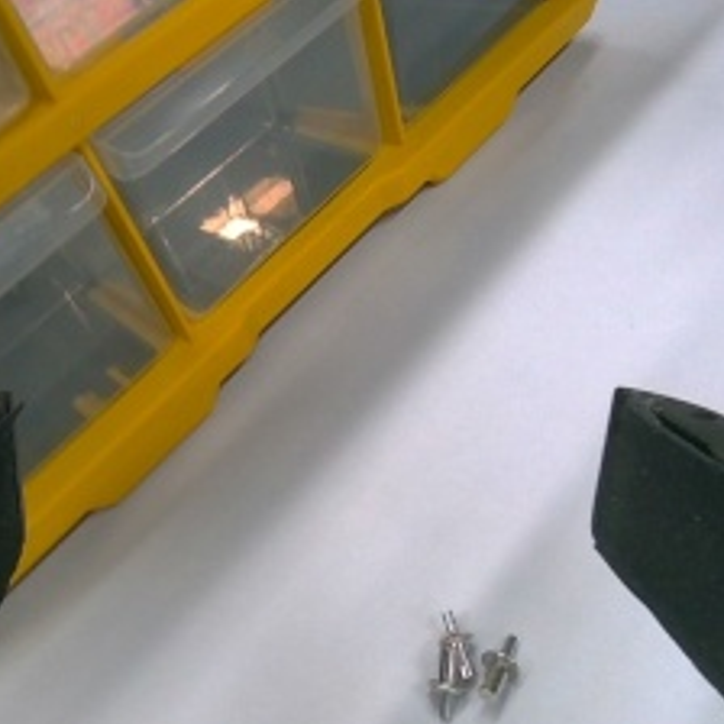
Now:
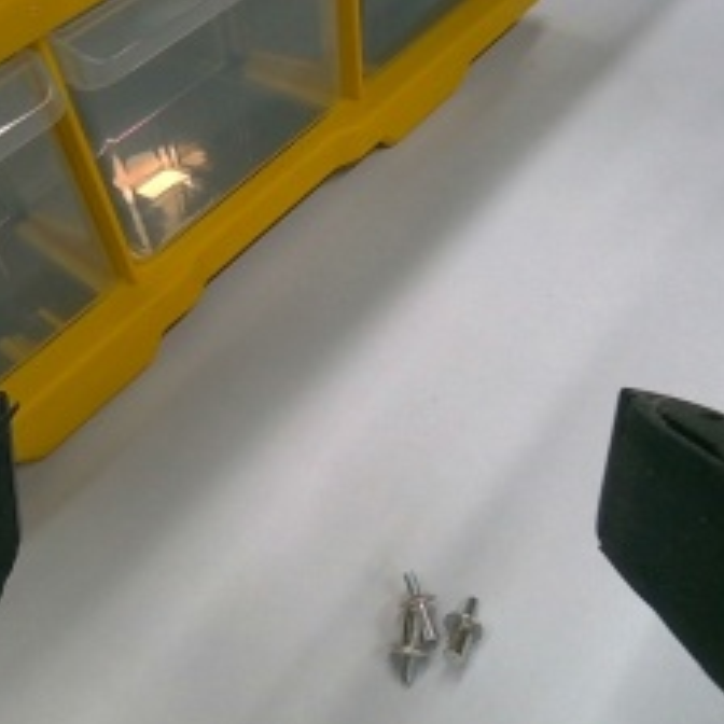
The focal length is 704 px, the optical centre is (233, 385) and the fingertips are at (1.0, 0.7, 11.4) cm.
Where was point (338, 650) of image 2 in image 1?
[379, 688]
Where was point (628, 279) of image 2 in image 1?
[684, 302]
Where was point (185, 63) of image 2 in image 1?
[240, 123]
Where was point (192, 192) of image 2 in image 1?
[259, 240]
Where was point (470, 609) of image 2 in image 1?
[508, 647]
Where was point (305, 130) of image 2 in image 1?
[350, 179]
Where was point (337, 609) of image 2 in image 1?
[379, 647]
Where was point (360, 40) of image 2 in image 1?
[395, 89]
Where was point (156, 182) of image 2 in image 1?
[231, 228]
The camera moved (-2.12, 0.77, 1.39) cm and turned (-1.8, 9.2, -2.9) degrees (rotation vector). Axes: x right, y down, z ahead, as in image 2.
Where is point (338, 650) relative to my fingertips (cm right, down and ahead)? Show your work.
Match in image 1: (379, 688)
Lens distortion: small
Corrected for the turn = (379, 688) rotated by (1.8, -9.2, 2.9) degrees = (248, 661)
Parallax in x = 248 - 338 = -90 px
Pixels from centre = 248 - 233 = 15 px
Depth = (focal length × move right - pixels from centre × move ahead) / parallax = (704 × (-2.12) - 15 × 1.39) / (-90) = (-1492.48 - 20.85) / (-90) = -1513.33 / (-90) = 16.8 cm
Right of the camera = (x - centre x) × depth / focal length = (338 - 233) × 16.8 / 704 = 2.5 cm
Down from the camera = (y - centre y) × depth / focal length = (650 - 385) × 16.8 / 704 = 6.3 cm
Offset = (right, down, depth) - fingertips = (2.5, 6.3, 16.8) - (1.0, 0.7, 11.4) = (1.5, 5.6, 5.4) cm
Would the fingertips close on that exact spot? no
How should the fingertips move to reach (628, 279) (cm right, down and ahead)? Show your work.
Match in image 1: (684, 302)
Lens distortion: small
Corrected for the turn = (684, 302) rotated by (1.8, -9.2, 2.9) degrees = (543, 306)
Parallax in x = 543 - 628 = -85 px
Pixels from centre = 543 - 233 = 310 px
Depth = (focal length × move right - pixels from centre × move ahead) / parallax = (704 × (-2.12) - 310 × 1.39) / (-85) = (-1492.48 - 430.9) / (-85) = -1923.38 / (-85) = 22.6 cm
Right of the camera = (x - centre x) × depth / focal length = (628 - 233) × 22.6 / 704 = 12.7 cm
Down from the camera = (y - centre y) × depth / focal length = (279 - 385) × 22.6 / 704 = -3.4 cm
Offset = (right, down, depth) - fingertips = (12.7, -3.4, 22.6) - (1.0, 0.7, 11.4) = (11.7, -4.1, 11.2) cm
Would the fingertips close on that exact spot? no
